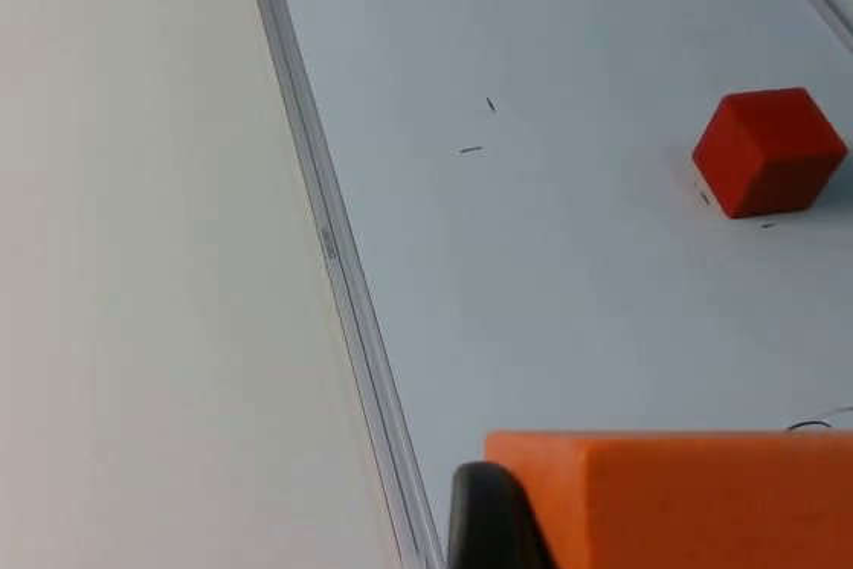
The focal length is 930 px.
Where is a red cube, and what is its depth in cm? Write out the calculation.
Location: (769, 151)
Edge pixels: (728, 94), (805, 208)
Size in the image = √((805 - 728)² + (208 - 94)²) = 138 px
Actual size ≈ 7.9 cm
Depth = focal length · actual size / size in the image = 930 · 7.9 / 138 = 53.2 cm
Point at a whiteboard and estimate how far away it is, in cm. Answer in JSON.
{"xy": [508, 80], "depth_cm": 58.5}
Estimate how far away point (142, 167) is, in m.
0.529
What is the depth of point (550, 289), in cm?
48.8
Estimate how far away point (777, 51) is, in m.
0.621
